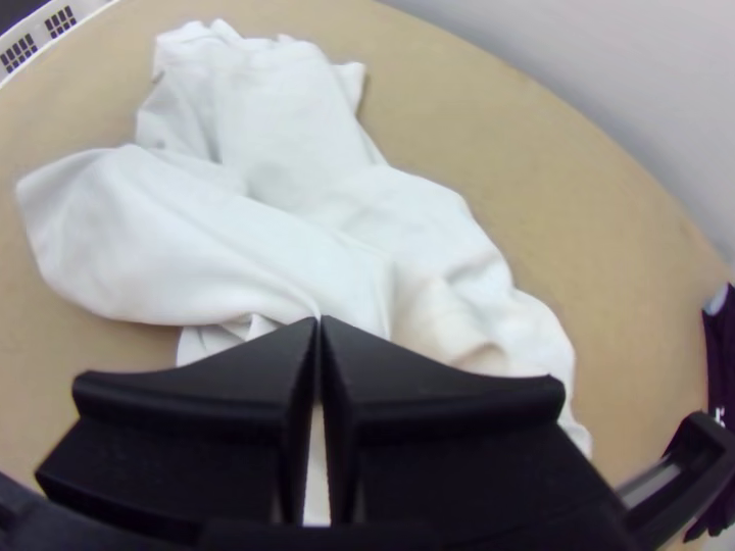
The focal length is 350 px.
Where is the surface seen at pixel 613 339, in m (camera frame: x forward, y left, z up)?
(0.247, -0.214, -0.061)

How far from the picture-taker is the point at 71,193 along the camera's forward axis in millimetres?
146

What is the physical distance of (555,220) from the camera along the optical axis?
279 mm

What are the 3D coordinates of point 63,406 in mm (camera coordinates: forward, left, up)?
(164, 205, -103)

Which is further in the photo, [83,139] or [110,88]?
[110,88]

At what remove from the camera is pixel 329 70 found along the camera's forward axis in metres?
0.248

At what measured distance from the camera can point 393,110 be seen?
0.968 feet

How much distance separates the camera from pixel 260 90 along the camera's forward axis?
0.740 feet

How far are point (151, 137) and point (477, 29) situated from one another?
0.421m

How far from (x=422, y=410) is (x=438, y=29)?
0.476 meters

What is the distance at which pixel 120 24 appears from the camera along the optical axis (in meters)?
0.312

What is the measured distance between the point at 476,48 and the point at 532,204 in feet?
0.778

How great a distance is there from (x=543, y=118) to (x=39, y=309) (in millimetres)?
518

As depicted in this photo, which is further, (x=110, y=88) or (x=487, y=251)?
(x=110, y=88)

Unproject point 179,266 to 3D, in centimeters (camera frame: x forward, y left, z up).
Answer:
(15.5, 9.2, 0.3)

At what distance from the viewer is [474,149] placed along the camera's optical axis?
29.2 centimetres

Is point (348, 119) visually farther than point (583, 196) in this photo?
No

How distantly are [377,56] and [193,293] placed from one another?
1.022 feet

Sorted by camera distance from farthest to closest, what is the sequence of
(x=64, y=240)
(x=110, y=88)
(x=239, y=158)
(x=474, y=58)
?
(x=474, y=58)
(x=110, y=88)
(x=239, y=158)
(x=64, y=240)

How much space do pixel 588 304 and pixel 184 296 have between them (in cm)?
29.5

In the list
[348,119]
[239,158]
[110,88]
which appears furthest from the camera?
[110,88]

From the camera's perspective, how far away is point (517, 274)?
25.3cm

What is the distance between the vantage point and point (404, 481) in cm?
3.7
